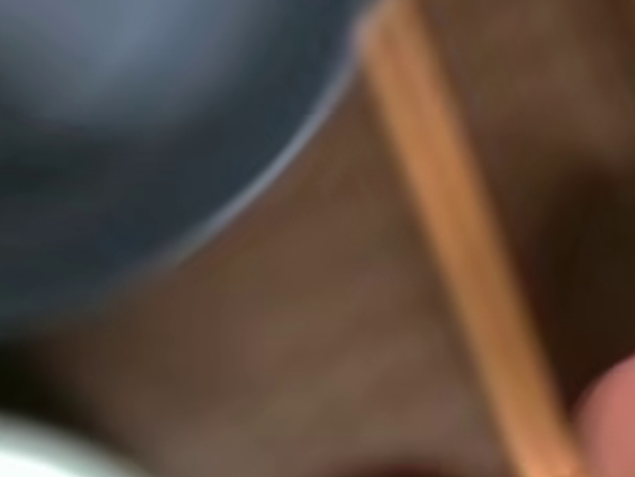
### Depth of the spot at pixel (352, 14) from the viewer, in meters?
0.174 m

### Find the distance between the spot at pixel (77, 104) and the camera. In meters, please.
0.203 m

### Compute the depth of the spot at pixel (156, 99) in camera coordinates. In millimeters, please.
206 mm

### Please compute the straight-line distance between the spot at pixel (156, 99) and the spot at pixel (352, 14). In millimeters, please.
56 mm

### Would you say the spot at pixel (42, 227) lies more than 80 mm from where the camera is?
yes

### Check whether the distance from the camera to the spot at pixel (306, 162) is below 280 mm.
yes

